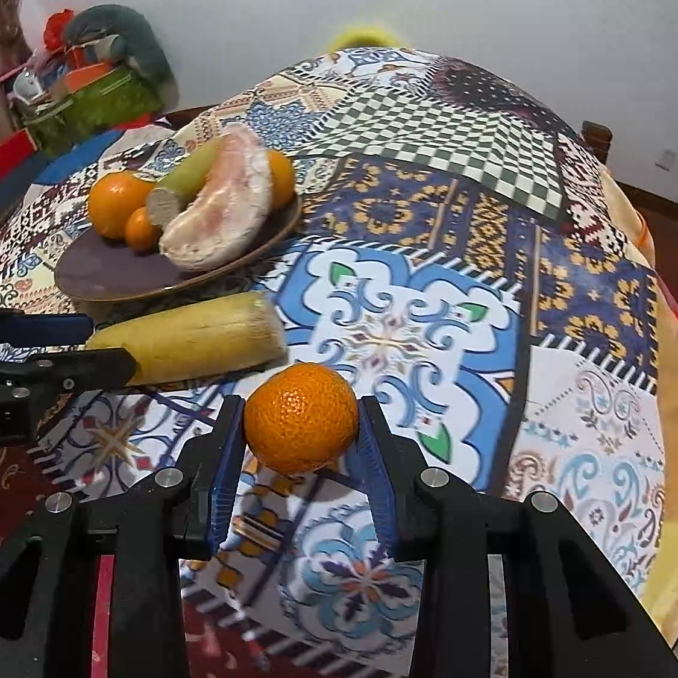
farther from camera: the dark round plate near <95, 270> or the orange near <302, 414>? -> the dark round plate
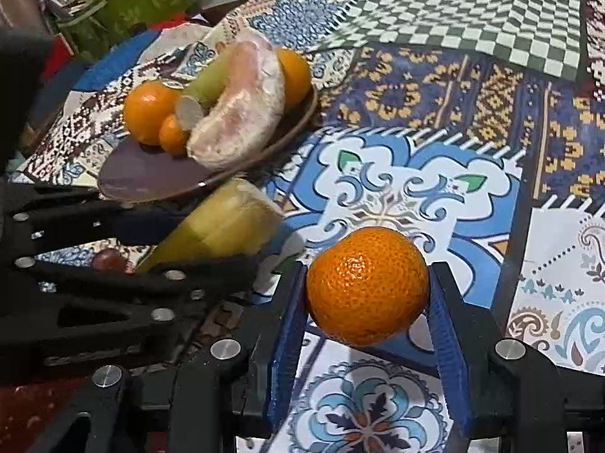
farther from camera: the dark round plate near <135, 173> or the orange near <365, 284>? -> the dark round plate
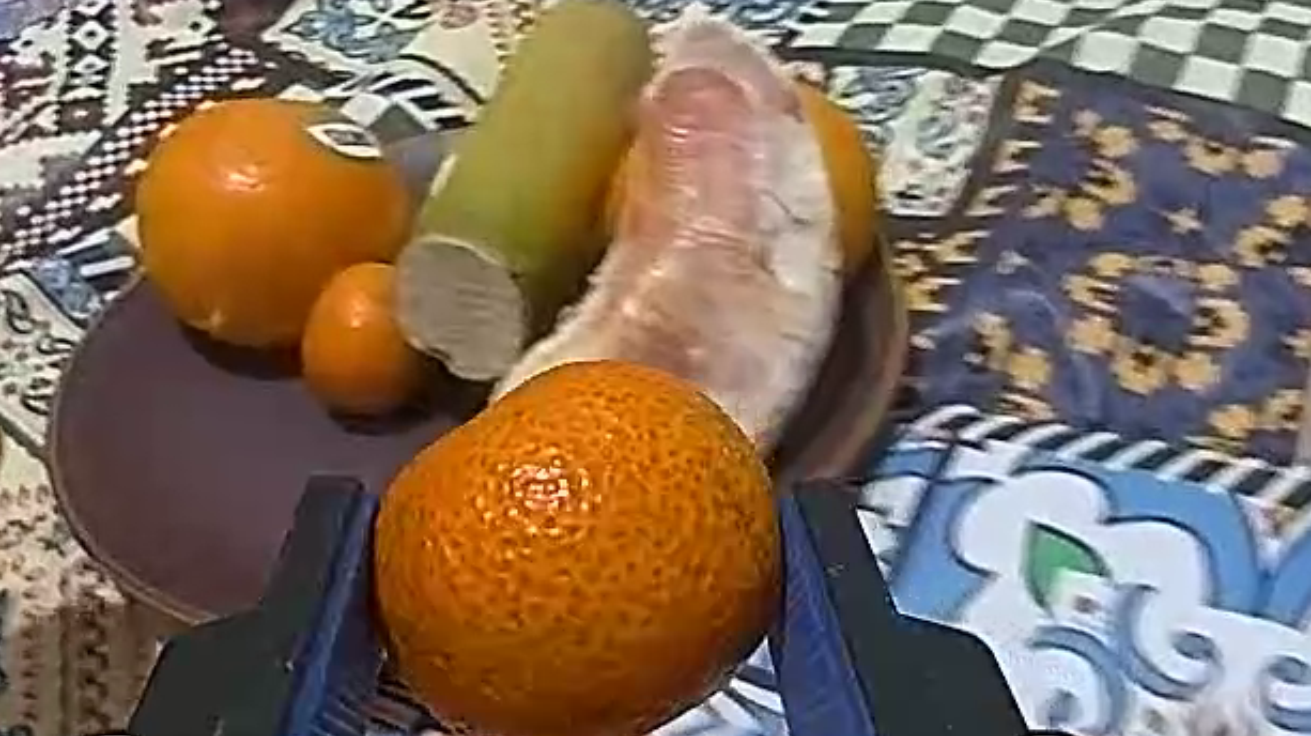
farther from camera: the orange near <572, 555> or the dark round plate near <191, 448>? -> the dark round plate
